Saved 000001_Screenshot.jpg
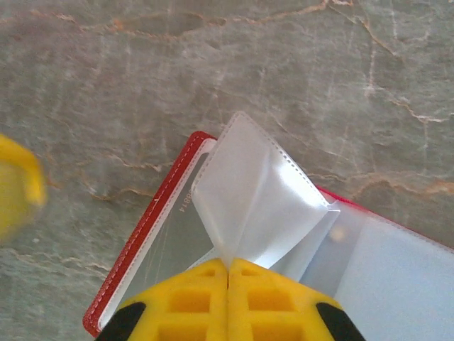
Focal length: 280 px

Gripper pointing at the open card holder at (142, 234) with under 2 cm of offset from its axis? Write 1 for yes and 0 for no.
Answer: 0
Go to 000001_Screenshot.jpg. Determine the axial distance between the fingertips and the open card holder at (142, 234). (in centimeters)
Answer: Roughly 4 cm.
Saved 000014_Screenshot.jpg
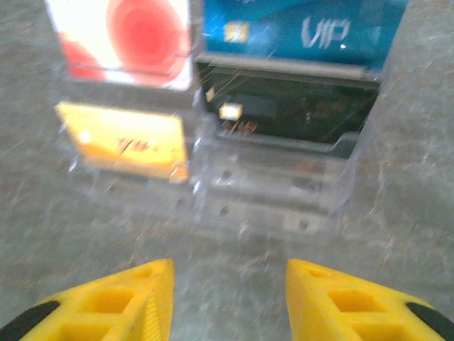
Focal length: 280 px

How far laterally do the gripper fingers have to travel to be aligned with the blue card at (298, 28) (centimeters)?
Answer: Right: 3 cm.
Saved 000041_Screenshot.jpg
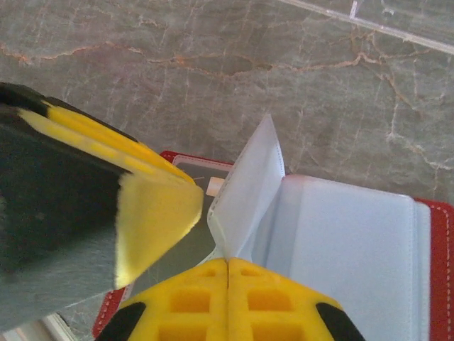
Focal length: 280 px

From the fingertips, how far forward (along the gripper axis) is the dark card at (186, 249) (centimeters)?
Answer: Roughly 5 cm.
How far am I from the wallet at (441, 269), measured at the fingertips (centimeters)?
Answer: Roughly 10 cm.
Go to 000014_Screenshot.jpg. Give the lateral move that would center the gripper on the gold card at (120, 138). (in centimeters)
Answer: Left: 7 cm.
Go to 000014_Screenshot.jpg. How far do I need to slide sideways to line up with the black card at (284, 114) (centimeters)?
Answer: Right: 3 cm.
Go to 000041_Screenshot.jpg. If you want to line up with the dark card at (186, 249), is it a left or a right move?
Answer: Left.
